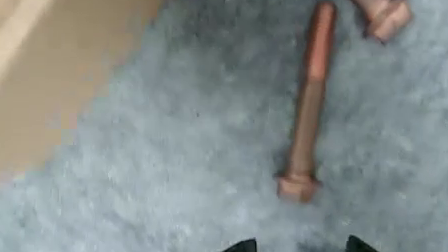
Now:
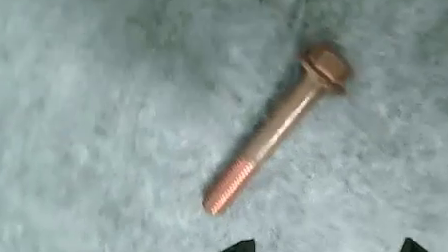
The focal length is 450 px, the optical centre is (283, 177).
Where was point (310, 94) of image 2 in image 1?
out of view
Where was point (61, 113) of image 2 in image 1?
out of view
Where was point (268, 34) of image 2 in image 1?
out of view
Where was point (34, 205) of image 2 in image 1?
out of view
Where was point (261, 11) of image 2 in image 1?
out of view
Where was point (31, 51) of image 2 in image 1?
out of view
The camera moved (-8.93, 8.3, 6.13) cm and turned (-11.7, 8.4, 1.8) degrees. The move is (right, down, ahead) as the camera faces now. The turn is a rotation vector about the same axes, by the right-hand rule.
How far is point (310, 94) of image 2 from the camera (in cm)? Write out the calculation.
In image 1: out of view, so can't triangulate
Estimated depth ≈ 15.9 cm
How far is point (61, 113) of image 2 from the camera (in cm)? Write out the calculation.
In image 1: out of view, so can't triangulate
Estimated depth ≈ 16.1 cm
